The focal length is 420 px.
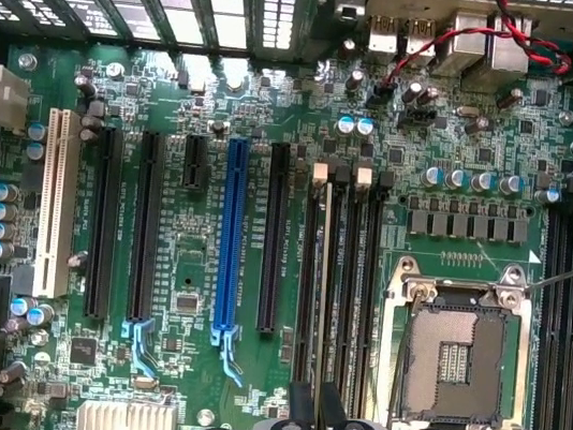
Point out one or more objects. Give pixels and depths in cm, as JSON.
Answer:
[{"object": "processor socket", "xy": [463, 349], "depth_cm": 21.1}]

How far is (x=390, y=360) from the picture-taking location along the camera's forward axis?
208mm

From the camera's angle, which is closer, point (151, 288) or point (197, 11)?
point (197, 11)

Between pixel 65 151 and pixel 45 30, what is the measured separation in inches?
2.42

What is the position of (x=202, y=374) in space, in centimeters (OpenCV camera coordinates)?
(-4.1, 7.9, 20.3)

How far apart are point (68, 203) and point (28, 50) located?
0.079 metres

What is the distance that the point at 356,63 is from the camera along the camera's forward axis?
21.6cm

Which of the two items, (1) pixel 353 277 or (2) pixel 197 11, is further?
(1) pixel 353 277

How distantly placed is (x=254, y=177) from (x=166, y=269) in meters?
0.063

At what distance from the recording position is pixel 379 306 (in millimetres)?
210

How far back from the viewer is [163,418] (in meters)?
0.194

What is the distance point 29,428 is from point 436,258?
0.216 metres

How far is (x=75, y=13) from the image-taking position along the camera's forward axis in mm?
185

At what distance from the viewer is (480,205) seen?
8.51 inches

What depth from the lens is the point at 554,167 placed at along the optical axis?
0.720 feet

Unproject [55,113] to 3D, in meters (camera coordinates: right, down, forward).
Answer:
(-0.105, -0.046, 0.190)

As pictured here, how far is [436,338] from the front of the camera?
0.209m
